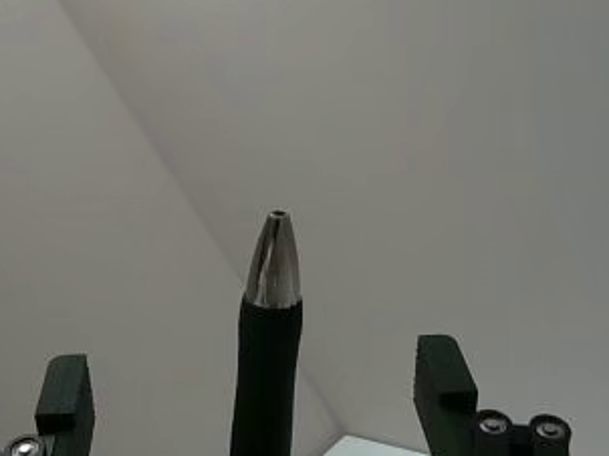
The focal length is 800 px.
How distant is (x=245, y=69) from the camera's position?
0.63 metres

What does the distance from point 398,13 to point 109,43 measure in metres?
0.41

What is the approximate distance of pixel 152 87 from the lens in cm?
76.1

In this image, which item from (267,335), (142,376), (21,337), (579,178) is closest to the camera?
(267,335)

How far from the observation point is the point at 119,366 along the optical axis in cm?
80.0

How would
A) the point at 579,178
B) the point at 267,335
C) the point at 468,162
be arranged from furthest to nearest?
the point at 468,162
the point at 579,178
the point at 267,335

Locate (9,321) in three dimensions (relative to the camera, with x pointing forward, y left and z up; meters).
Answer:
(0.736, 0.277, -0.088)

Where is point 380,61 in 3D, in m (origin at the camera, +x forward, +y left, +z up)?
(0.500, -0.047, 0.105)

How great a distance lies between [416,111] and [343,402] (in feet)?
1.63

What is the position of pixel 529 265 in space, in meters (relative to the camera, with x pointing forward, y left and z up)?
(0.524, -0.142, -0.022)

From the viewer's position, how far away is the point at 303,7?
52.1 centimetres

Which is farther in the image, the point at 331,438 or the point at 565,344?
the point at 331,438

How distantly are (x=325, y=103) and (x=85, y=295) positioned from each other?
1.143ft

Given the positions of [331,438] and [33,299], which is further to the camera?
[331,438]

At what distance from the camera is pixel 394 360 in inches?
29.88

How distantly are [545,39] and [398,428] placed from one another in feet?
1.79

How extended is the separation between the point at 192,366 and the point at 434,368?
702 mm

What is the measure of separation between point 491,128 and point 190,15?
0.28 meters

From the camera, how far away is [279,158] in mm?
679

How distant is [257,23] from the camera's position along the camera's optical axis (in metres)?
0.57

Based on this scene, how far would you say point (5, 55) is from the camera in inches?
29.10

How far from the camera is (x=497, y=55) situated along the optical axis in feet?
1.40

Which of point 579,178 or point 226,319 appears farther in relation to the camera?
point 226,319
